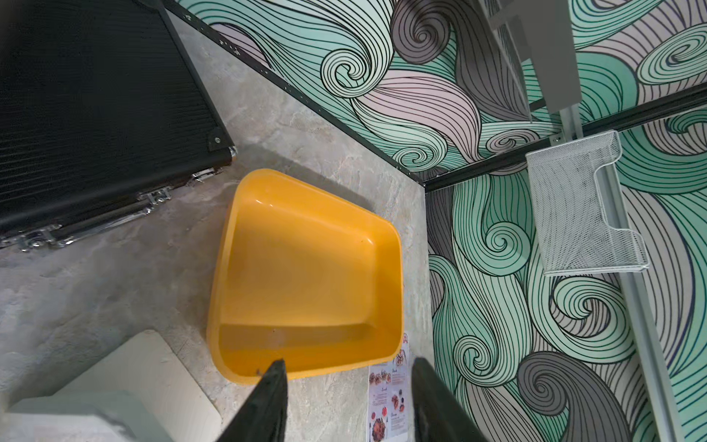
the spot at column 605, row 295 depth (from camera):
523 millimeters
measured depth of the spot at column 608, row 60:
459 millimeters
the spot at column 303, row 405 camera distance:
382 millimeters
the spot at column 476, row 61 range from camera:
472 millimeters
